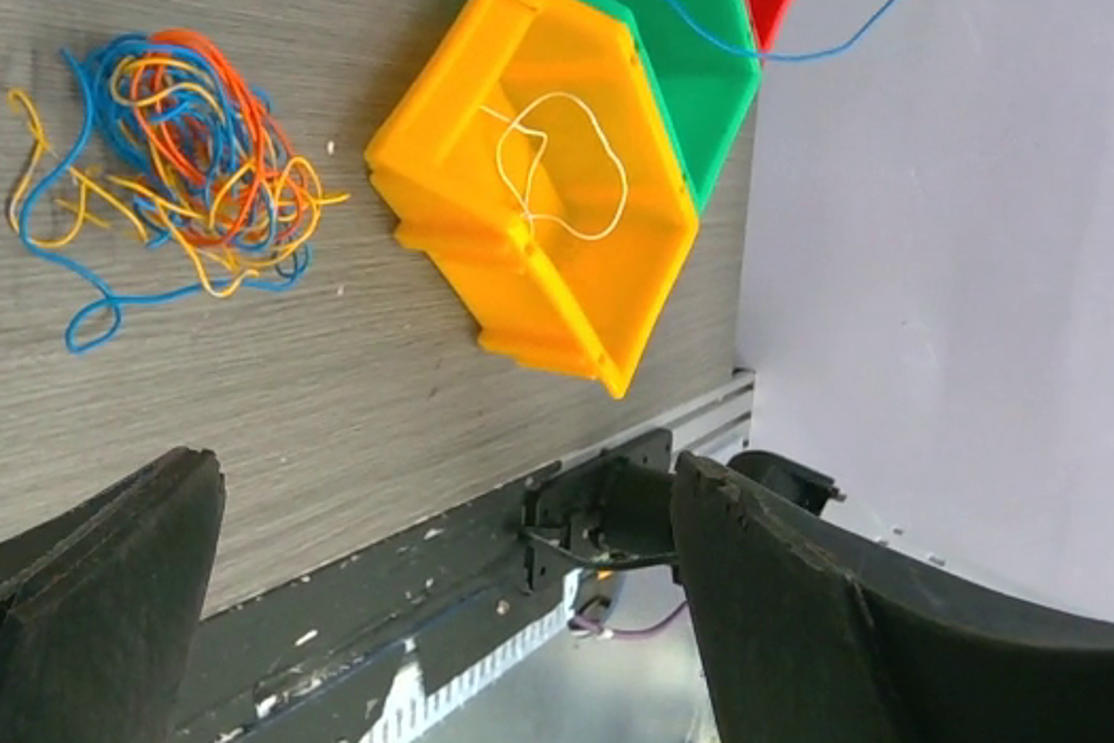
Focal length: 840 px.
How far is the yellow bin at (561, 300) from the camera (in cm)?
39.6
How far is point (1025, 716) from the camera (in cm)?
5.8
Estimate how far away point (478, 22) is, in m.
0.362
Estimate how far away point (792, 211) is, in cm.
77.6
